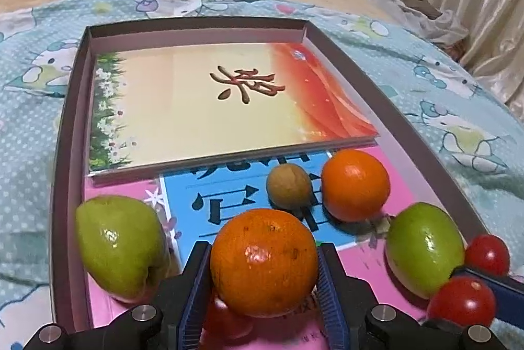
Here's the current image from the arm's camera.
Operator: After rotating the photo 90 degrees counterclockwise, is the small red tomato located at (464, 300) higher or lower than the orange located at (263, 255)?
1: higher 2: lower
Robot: 1
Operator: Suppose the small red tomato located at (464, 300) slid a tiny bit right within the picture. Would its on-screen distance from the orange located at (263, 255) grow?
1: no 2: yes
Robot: 2
